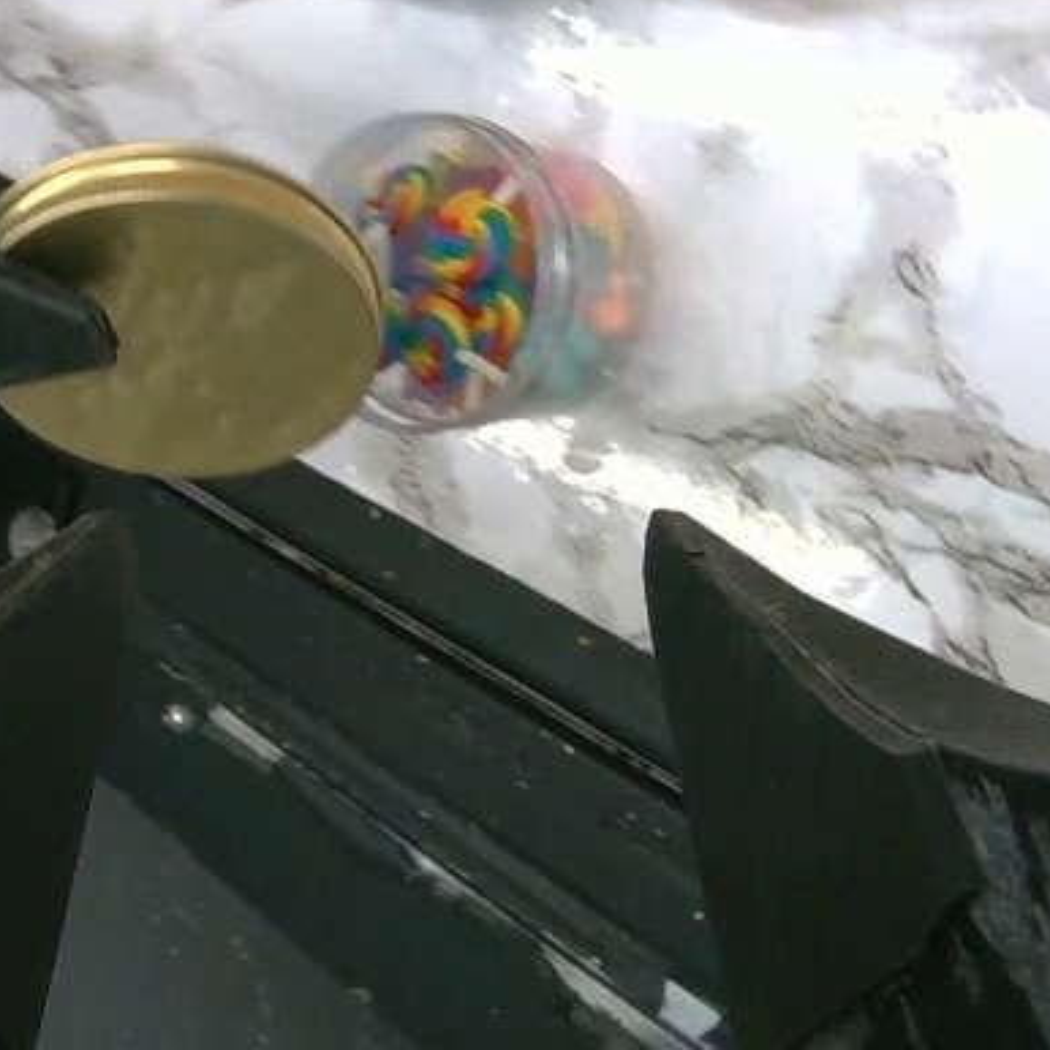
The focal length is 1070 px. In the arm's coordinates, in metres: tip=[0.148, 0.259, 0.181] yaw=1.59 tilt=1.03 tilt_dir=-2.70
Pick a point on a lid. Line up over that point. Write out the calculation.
Lid: pixel (191, 311)
Going straight down, the gripper lands at: (757, 484)
Offset right in the picture ≈ -0.063 m
Offset up in the picture ≈ 0.038 m
Picture right, in the arm's axes = (cos(yaw), sin(yaw)) = (cos(1.59), sin(1.59)) = (-0.019, 1.000)
Picture up, in the arm's axes = (-sin(yaw), cos(yaw)) = (-1.000, -0.019)
Move = offset right × picture right + offset up × picture up = -0.063 × (-0.019, 1.000) + 0.038 × (-1.000, -0.019) = (-0.037, -0.064) m
Target = tip + move = (0.148, 0.259) + (-0.037, -0.064) = (0.111, 0.195) m
Length of the move = √((-0.037)² + (-0.064)²) = 0.074 m
Already lined up (within 0.02 m)? 0.074 ≥ 0.02, so no
